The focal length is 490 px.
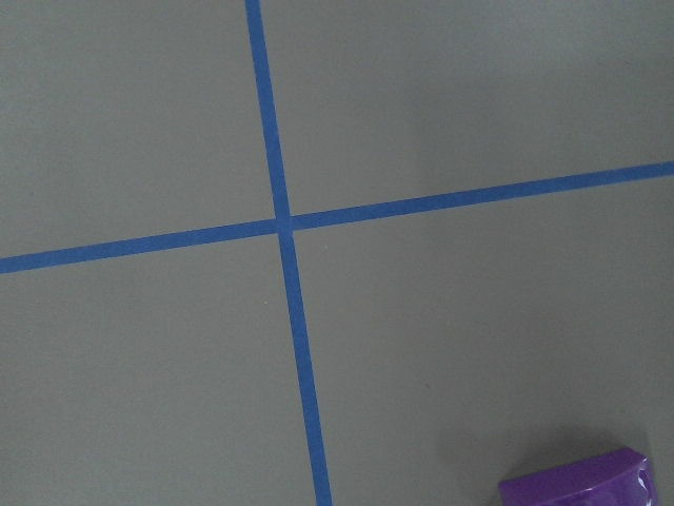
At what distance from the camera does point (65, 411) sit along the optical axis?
1.008 feet

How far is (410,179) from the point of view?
33.0 cm

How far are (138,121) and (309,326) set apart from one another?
0.174 m

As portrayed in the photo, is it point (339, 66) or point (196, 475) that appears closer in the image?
point (196, 475)

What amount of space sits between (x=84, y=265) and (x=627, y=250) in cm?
36.2

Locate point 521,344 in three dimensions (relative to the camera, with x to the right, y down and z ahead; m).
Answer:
(0.124, 0.059, 0.329)

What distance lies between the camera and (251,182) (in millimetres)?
323

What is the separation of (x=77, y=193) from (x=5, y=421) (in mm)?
149

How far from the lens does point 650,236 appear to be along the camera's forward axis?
0.338 metres

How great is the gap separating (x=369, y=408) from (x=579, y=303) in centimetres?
15.9

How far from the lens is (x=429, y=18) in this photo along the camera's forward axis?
1.104 feet

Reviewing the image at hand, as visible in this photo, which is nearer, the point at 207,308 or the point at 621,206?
the point at 207,308

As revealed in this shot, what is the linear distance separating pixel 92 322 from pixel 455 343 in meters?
0.235

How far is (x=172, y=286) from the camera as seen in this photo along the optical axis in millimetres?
316

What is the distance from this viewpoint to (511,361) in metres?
0.328

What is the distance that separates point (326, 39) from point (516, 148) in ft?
0.487

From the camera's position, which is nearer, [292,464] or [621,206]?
[292,464]

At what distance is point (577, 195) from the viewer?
33.7 centimetres

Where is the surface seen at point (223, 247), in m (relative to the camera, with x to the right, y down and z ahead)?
(-0.074, -0.006, 0.319)

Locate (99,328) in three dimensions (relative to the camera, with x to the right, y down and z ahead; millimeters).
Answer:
(-151, 46, 311)

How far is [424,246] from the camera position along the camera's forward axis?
12.91 inches
